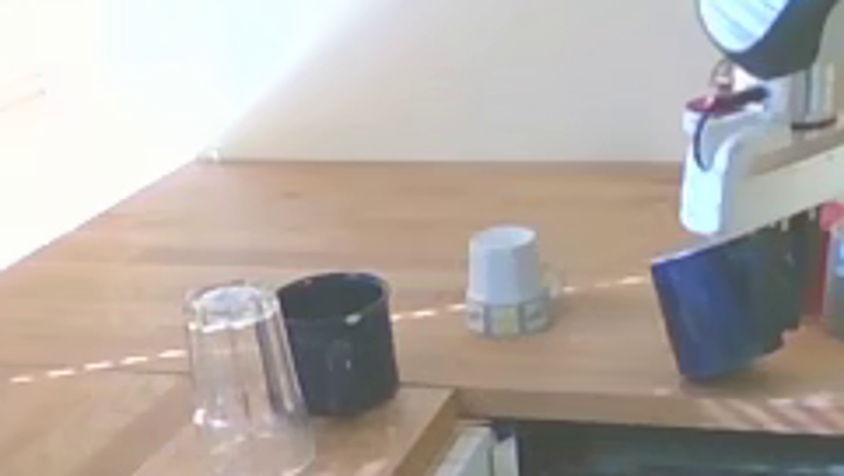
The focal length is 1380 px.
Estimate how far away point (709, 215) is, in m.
0.936
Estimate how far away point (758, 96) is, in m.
0.941
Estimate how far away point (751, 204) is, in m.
0.951
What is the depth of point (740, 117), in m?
0.938
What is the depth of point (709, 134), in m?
0.922
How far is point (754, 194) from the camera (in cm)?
95.0
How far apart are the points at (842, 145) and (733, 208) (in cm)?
11.9
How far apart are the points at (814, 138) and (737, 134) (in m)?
0.087
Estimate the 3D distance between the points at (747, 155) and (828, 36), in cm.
14.4
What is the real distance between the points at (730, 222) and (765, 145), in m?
0.058
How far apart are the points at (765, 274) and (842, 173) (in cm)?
9.2
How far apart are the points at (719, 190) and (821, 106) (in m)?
0.092
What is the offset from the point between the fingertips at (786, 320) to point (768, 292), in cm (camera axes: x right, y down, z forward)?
-1.6, -2.1, -1.7
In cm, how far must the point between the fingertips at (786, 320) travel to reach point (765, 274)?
4.6
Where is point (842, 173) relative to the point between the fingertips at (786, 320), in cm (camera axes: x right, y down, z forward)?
3.4, -10.7, -4.0
